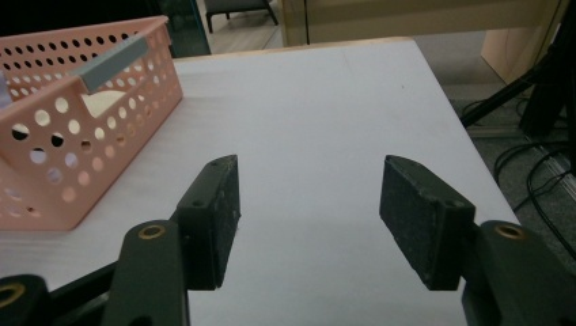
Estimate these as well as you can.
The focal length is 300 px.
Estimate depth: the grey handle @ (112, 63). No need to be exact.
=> roughly 206 mm
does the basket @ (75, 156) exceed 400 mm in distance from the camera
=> no
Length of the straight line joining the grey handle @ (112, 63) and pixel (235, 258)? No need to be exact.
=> roughly 161 mm
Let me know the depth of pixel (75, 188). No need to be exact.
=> roughly 192 mm
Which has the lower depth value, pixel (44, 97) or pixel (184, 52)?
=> pixel (44, 97)
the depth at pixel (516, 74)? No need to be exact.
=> roughly 1429 mm
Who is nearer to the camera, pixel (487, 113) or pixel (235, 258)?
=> pixel (235, 258)
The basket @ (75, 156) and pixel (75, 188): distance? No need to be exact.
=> roughly 20 mm
